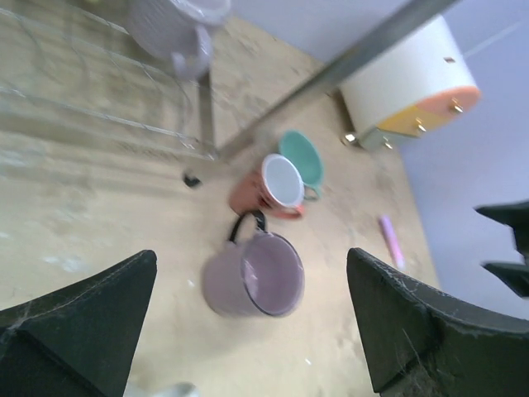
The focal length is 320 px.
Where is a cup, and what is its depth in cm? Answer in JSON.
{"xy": [273, 189], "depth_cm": 41.0}
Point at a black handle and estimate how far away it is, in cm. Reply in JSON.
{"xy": [259, 217], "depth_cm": 37.2}
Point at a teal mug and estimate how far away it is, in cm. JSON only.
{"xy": [296, 148], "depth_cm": 52.4}
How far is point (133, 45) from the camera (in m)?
0.422
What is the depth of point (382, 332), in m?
0.105
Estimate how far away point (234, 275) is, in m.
0.330
